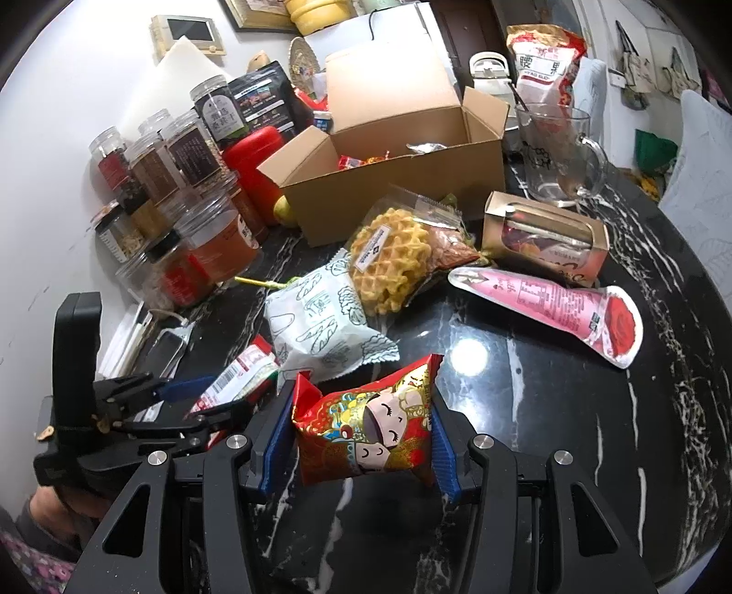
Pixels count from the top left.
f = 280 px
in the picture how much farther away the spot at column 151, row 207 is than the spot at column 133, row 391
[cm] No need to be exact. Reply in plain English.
My estimate is 16 centimetres.
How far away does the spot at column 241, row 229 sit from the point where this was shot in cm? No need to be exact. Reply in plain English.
About 32 centimetres.
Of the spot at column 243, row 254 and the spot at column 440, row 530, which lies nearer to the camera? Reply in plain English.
The spot at column 440, row 530 is closest.
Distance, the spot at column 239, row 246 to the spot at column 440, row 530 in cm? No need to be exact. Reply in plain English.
roughly 35 centimetres
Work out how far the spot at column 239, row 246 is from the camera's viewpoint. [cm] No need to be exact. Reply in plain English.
32 centimetres.
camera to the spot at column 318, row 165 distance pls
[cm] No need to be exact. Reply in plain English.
I'd estimate 37 centimetres.
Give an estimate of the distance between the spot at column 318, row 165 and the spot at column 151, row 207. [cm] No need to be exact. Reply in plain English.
approx 27 centimetres
